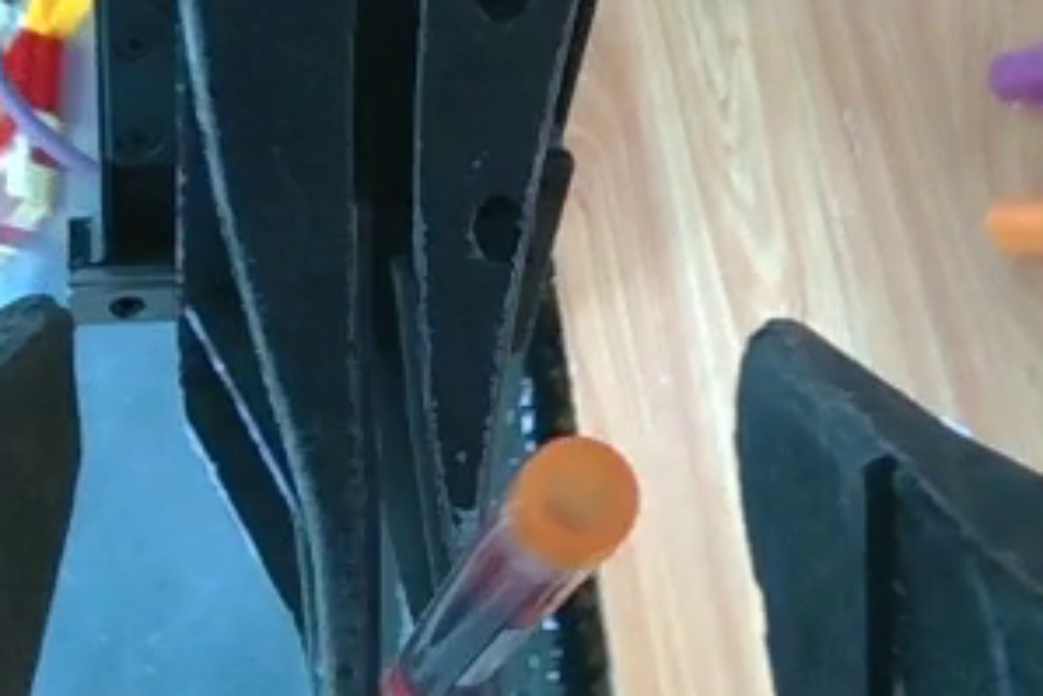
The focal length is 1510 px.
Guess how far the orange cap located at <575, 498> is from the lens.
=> approximately 11.4 cm
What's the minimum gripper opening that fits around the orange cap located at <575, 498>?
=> approximately 1.0 cm
